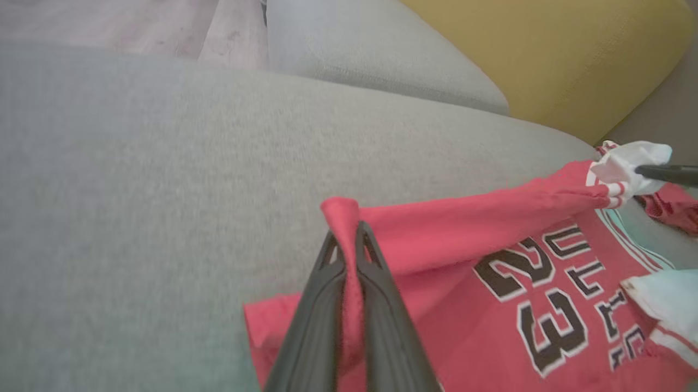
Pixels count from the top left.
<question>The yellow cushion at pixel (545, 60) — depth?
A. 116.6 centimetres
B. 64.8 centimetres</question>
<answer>B.</answer>
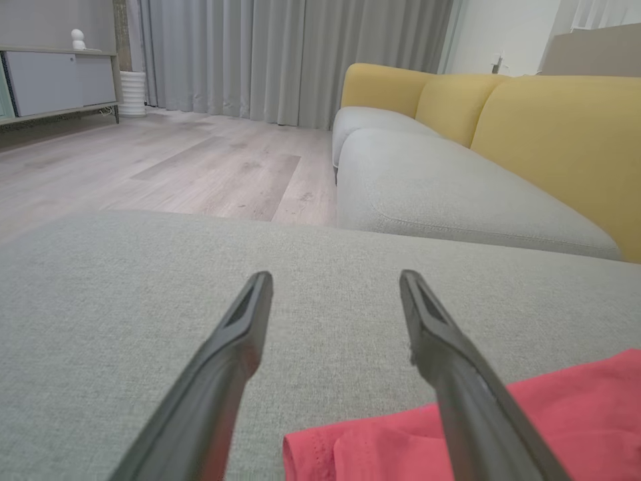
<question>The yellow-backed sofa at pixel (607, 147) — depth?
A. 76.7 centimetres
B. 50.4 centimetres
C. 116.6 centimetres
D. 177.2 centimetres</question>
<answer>A.</answer>
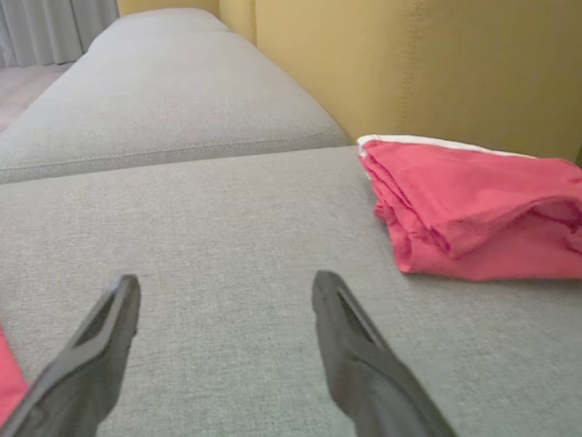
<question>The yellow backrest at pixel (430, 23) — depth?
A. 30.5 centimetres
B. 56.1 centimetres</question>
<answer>B.</answer>
